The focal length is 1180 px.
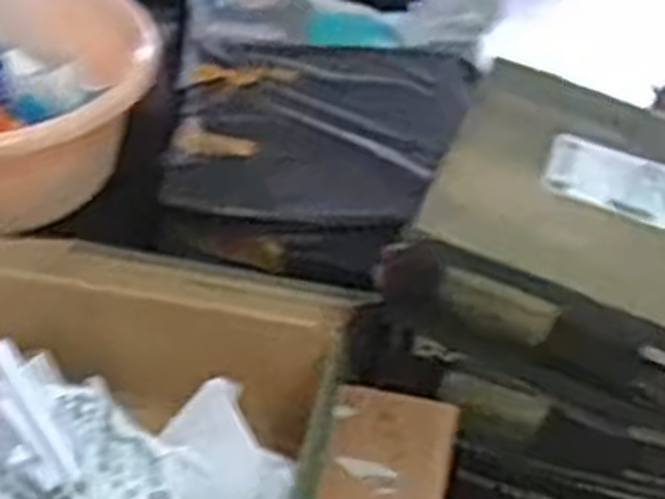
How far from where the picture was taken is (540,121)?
1.133 m

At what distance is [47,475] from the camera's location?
709mm

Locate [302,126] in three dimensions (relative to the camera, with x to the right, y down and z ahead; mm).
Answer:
(-40, -155, 1538)

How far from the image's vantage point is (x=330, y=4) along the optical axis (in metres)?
2.131

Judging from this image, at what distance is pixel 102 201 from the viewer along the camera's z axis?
1.395 meters

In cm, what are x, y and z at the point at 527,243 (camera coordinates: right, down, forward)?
(16.0, -0.3, 102.4)

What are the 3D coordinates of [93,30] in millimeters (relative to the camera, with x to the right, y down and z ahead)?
(-281, -257, 1389)

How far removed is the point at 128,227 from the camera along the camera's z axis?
4.607 ft

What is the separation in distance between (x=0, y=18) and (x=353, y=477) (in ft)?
2.446

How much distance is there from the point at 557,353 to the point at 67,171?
576 mm

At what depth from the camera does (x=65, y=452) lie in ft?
2.369

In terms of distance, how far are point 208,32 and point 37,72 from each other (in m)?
0.746

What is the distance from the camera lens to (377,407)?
40.96 inches

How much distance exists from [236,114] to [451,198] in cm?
55.7

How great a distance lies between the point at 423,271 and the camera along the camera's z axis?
1.024 m

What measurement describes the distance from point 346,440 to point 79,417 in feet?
1.075

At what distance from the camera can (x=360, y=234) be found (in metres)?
1.459
